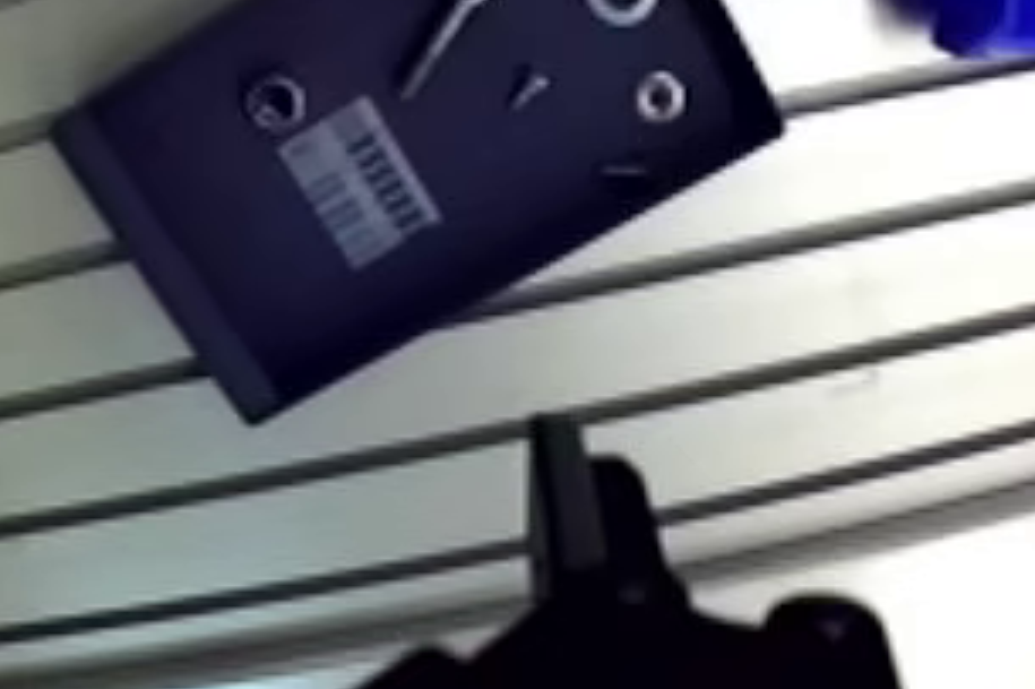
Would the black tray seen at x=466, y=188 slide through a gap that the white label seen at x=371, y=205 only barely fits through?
no
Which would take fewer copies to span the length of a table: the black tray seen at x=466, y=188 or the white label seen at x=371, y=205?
the black tray
